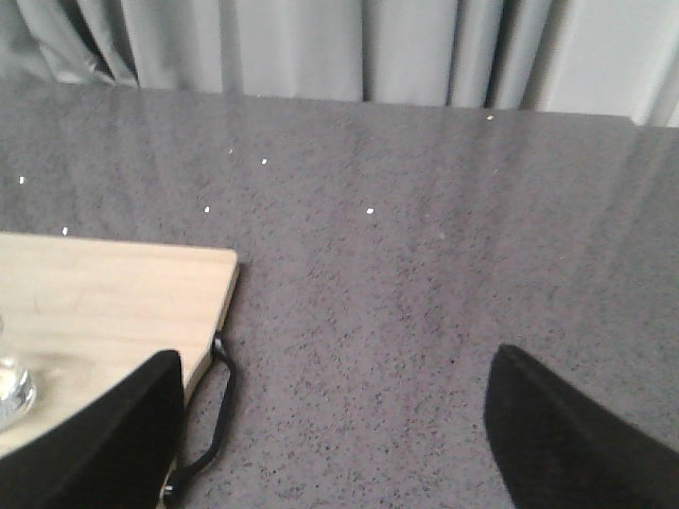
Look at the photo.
Please report the distance between the lens and pixel (x=142, y=103).

Roughly 646 millimeters.

How far away from the viewer does pixel (x=386, y=244) sit?

461 millimeters, roughly.

What's the distance to pixel (x=204, y=228) from the camera position?

Maybe 464 millimeters.

What is the depth separation between pixel (x=106, y=239) and pixel (x=368, y=100), the farther of the two?

253 millimeters, approximately.

Pixel (x=368, y=100) from pixel (x=142, y=103), distance?

About 287 millimeters, straight-line.

If I'm looking through this camera, how far away is pixel (x=239, y=442)?

311 millimeters, roughly.

What's the distance to pixel (x=303, y=139) from the camera position?

Estimated at 598 millimeters.

